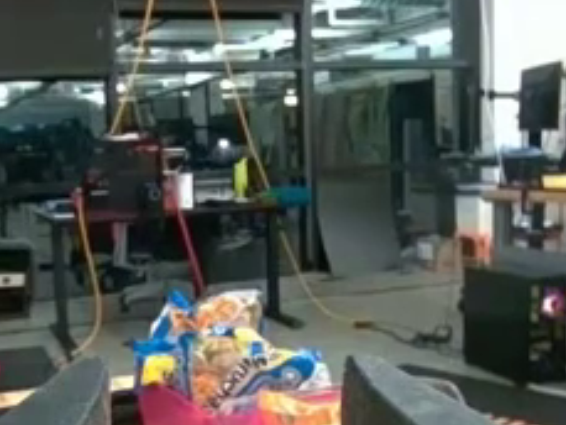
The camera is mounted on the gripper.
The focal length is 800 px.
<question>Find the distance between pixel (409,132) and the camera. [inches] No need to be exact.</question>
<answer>Depth: 238 in.</answer>
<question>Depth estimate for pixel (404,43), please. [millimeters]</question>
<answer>6034 mm.</answer>
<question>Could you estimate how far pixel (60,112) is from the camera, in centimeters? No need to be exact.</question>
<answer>It's 486 cm away.</answer>
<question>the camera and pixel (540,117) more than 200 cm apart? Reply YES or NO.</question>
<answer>YES.</answer>
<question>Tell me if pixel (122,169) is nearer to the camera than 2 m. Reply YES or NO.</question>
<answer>NO.</answer>
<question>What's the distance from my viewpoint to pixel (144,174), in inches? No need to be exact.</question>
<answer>It's roughly 166 in from the lens.</answer>
